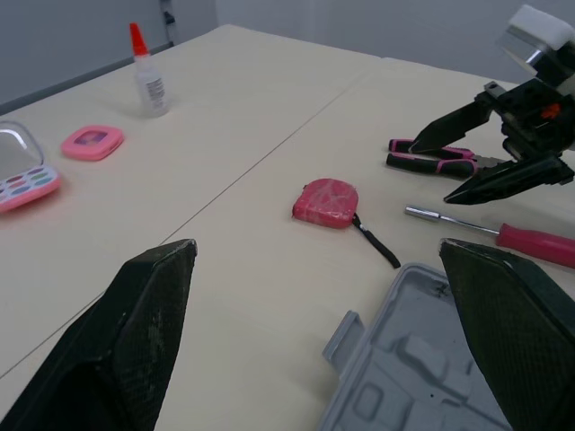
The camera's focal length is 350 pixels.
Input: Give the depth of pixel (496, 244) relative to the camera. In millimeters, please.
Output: 319mm
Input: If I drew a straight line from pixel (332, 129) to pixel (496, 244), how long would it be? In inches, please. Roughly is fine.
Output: 10in
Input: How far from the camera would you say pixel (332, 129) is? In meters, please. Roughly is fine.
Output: 0.49m
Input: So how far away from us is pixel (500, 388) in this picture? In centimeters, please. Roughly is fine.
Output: 7cm
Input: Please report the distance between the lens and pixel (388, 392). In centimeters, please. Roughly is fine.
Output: 22cm
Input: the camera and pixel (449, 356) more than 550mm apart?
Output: nope
